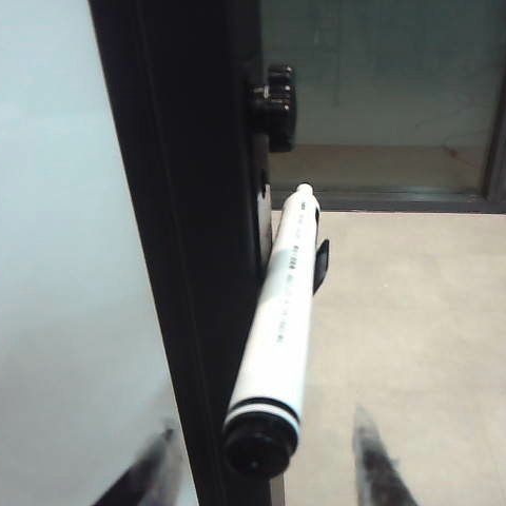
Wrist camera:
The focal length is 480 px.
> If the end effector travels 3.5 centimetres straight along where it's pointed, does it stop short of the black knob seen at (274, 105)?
Yep.
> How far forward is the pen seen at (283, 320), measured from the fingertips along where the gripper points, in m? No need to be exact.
About 0.03 metres.
